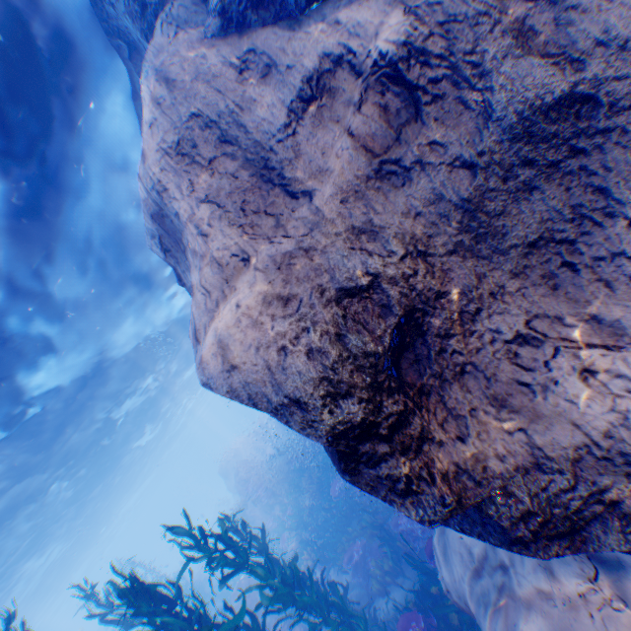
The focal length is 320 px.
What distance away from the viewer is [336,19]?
3.48 metres

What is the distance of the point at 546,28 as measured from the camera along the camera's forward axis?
107 inches

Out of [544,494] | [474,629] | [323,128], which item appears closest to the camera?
[544,494]

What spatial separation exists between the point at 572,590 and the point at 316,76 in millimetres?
5680

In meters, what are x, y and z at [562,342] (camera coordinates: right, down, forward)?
(2.20, 0.24, 2.80)

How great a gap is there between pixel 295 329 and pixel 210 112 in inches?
128

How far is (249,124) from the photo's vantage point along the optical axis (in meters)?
3.92

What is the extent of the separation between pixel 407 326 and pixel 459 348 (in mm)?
548

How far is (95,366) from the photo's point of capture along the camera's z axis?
43.2ft

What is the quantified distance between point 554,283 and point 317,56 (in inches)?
133

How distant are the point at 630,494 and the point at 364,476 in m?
2.01

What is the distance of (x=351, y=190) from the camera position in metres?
3.41

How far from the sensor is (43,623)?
40.0 meters

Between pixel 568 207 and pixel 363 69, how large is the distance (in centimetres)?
241

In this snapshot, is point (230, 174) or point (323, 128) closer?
point (323, 128)

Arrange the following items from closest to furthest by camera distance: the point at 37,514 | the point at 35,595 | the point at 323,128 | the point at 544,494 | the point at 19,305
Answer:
the point at 544,494 → the point at 323,128 → the point at 19,305 → the point at 37,514 → the point at 35,595

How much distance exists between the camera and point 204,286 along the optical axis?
3.53 metres

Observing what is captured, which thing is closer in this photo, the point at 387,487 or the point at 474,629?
the point at 387,487

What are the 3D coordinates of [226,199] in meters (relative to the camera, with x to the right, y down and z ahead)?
(-1.06, -1.37, 3.74)

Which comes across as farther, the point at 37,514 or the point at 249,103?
the point at 37,514

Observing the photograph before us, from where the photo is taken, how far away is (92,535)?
34.9 m

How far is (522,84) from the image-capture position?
275 centimetres

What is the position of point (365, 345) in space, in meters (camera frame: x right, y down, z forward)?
(0.43, 0.26, 2.73)
